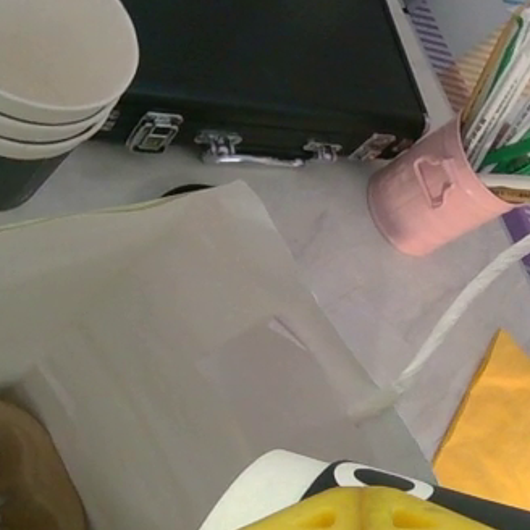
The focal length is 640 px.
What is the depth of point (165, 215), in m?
0.154
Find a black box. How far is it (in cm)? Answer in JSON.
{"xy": [269, 42], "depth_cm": 46.8}
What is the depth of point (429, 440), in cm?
52.5
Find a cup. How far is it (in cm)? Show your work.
Location: (427, 199)
Opposite edges: (404, 151), (457, 237)
Apparent size = √((457 − 404)² + (237 − 151)²) = 101 px
Physical size ≈ 8.6 cm
Distance from the camera = focal length × physical size ÷ apparent size = 640 × 8.6 ÷ 101 = 54.5 cm
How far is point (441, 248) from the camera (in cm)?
62.1
